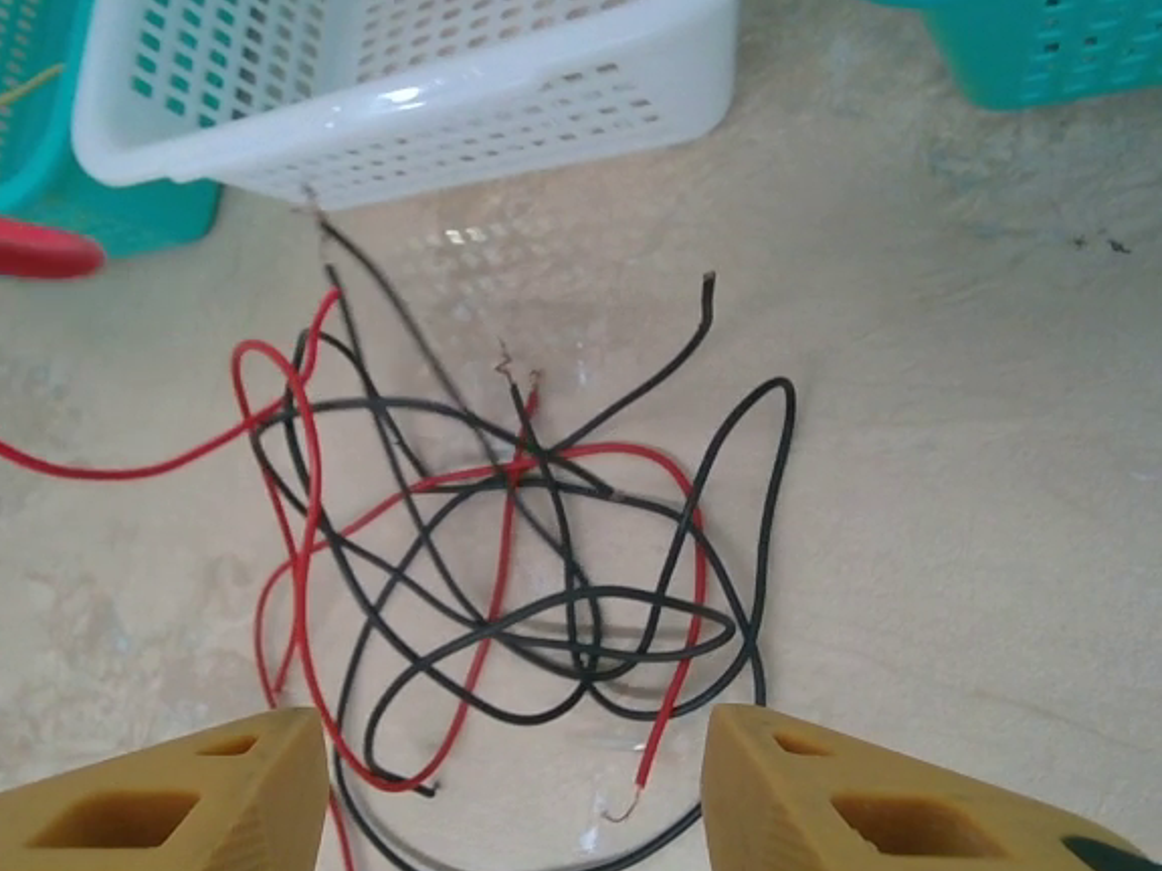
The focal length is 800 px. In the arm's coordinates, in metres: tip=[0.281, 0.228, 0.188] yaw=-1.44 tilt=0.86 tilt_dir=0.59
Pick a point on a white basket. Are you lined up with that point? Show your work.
White basket: at (415, 100)
Spot straight below the gripper: (782, 709)
Gap right in the picture ≈ -0.066 m
Gap up in the picture ≈ 0.165 m
Picture right, in the arm's axes = (cos(yaw), sin(yaw)) = (cos(-1.44), sin(-1.44)) = (0.130, -0.991)
Picture up, in the arm's axes = (-sin(yaw), cos(yaw)) = (0.991, 0.130)
Move = gap right × picture right + gap up × picture up = -0.066 × (0.130, -0.991) + 0.165 × (0.991, 0.130) = (0.155, 0.087) m
Goal = tip + move = (0.281, 0.228) + (0.155, 0.087) = (0.436, 0.315) m
Length of the move = √(0.155² + 0.087²) = 0.178 m
Lined up (within 0.02 m)? 0.178 ≥ 0.02, so no
